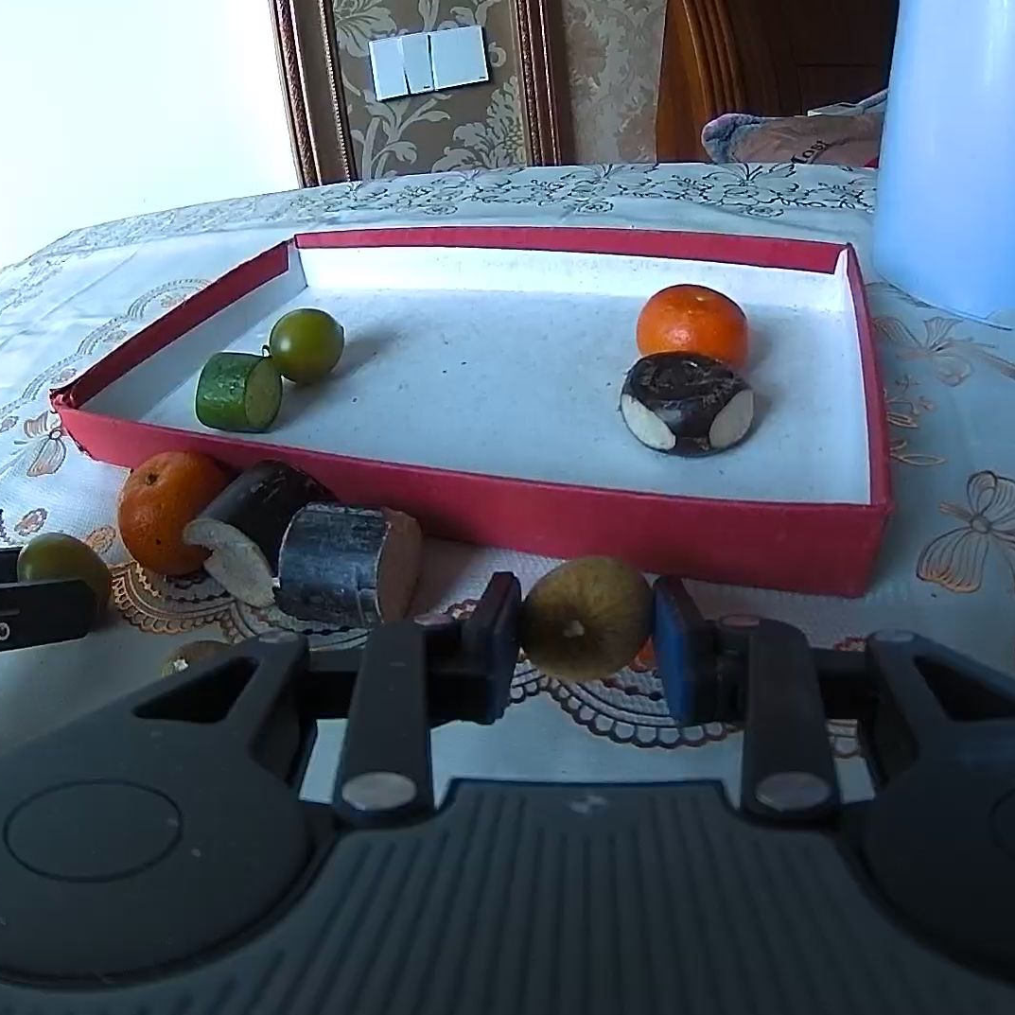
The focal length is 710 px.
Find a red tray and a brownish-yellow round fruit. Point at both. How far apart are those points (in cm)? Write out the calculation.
Red tray: pixel (656, 524), depth: about 18.0 cm
Brownish-yellow round fruit: pixel (586, 619), depth: about 12.9 cm
Difference in the image plane: about 2.1 cm
Depth difference = 18.0 - 12.9 = 5.1 cm
Total distance = sqrt(difference in the image plane^2 + depth difference^2) = sqrt(2.1^2 + 5.1^2) = 5.5 cm
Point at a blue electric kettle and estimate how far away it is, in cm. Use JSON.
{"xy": [1010, 103], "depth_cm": 26.8}
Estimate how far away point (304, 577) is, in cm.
17.0
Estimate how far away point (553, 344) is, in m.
0.311
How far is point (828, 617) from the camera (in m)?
0.177
